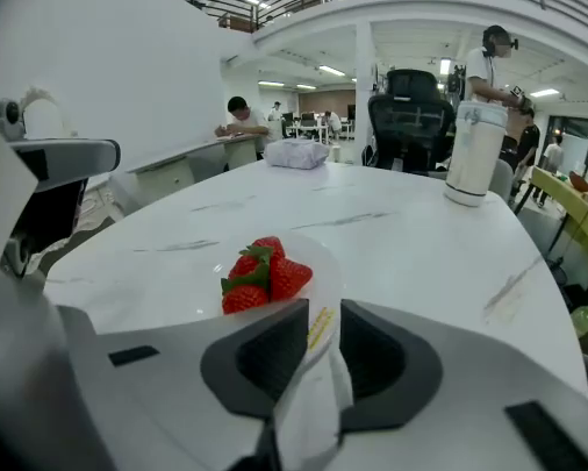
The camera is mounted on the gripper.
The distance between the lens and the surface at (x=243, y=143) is 4.9 ft.
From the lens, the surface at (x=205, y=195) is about 1.2 ft away.
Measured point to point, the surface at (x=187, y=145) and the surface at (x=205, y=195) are 5.0 ft apart.
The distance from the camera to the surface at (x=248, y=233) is 0.8 ft.
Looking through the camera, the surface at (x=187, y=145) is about 4.7 ft away.
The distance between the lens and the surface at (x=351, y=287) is 0.5 ft.
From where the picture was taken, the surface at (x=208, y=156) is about 5.5 ft away.
